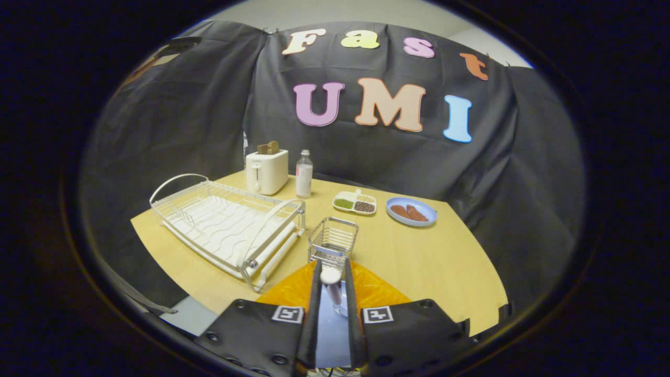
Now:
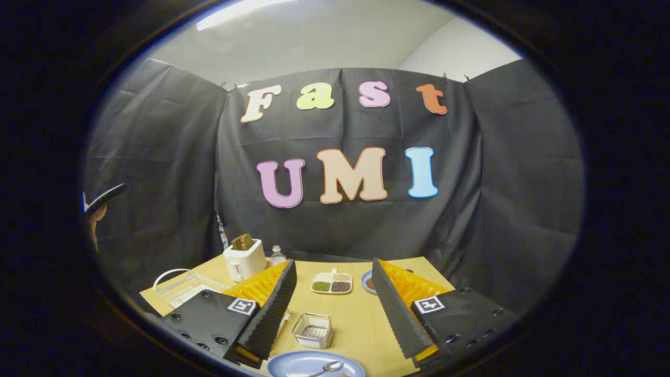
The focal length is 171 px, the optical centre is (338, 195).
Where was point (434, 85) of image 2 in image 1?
[477, 57]
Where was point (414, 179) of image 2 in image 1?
[450, 122]
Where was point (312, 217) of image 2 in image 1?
[342, 138]
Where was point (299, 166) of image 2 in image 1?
[338, 88]
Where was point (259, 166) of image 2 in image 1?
[296, 88]
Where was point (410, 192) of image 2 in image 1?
[444, 133]
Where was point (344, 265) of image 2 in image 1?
[368, 189]
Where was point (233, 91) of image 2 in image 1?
[275, 34]
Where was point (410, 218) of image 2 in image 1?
[440, 158]
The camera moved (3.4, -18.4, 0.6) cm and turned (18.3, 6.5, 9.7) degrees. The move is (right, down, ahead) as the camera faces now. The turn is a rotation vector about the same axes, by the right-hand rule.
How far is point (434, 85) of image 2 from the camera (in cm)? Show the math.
Same point in image 1: (477, 57)
Lens distortion: too large to triangulate
Estimated depth ≈ 83.1 cm
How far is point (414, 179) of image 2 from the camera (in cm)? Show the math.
Same point in image 1: (450, 122)
Lens distortion: too large to triangulate
Estimated depth ≈ 87.1 cm
